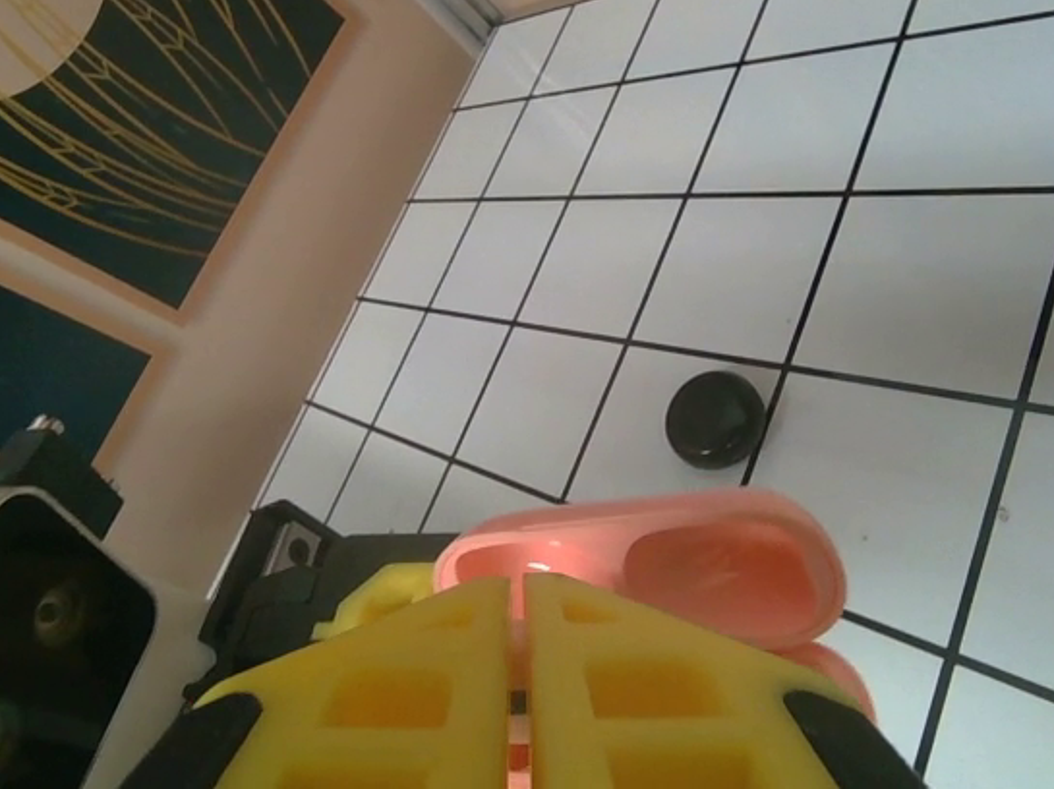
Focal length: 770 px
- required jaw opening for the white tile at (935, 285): 9.2 centimetres
